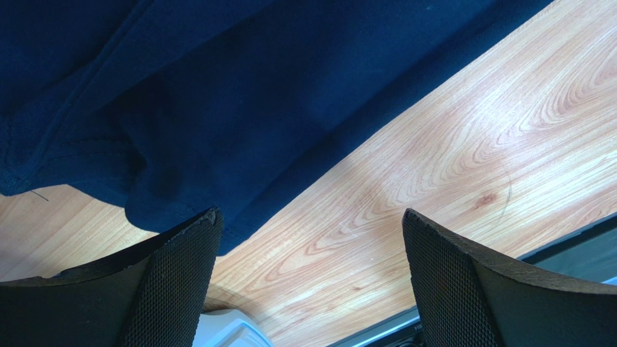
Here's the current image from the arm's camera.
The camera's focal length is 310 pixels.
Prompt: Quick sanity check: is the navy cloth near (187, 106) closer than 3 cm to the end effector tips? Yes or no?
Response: no

